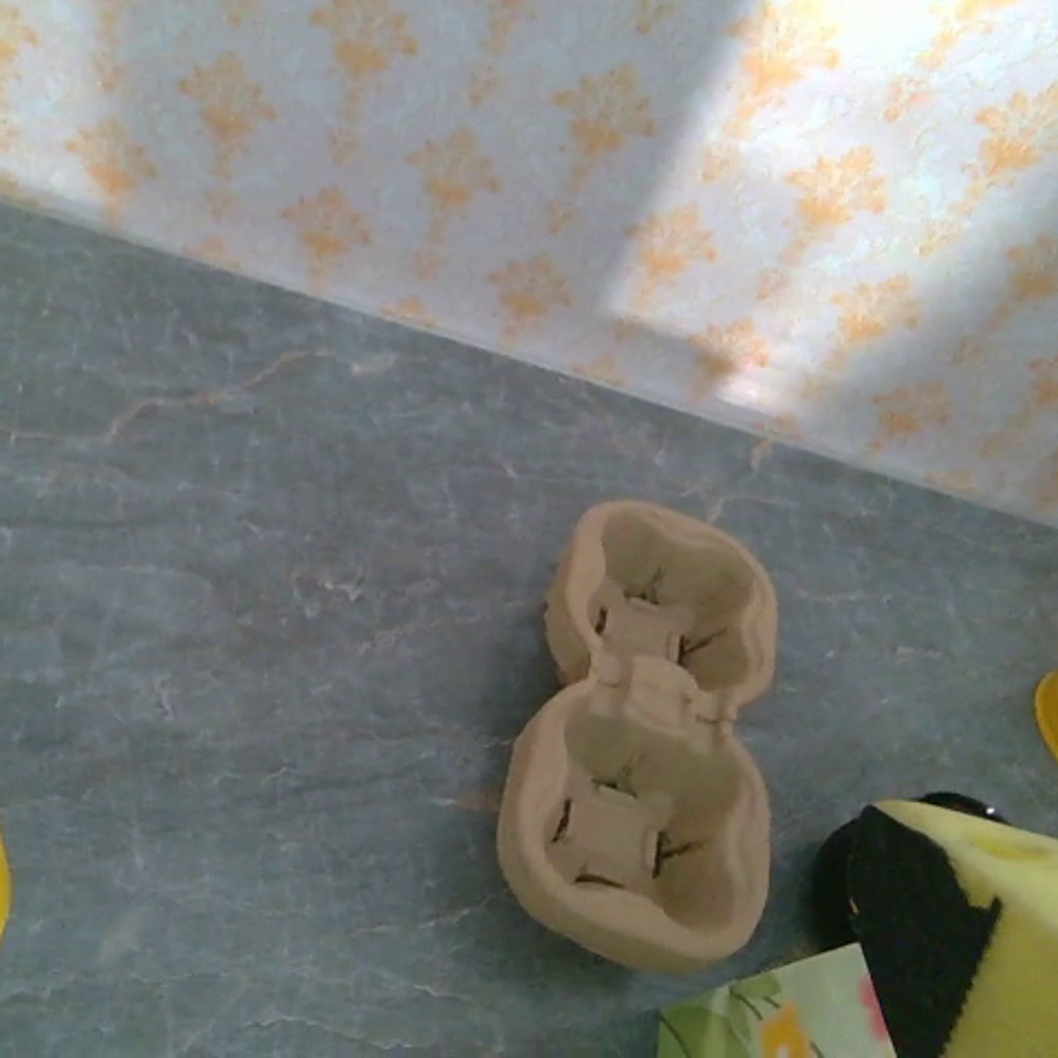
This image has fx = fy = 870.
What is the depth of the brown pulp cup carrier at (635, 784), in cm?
40.5
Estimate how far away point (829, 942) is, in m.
0.398
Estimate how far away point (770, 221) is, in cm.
52.1
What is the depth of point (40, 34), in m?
0.502
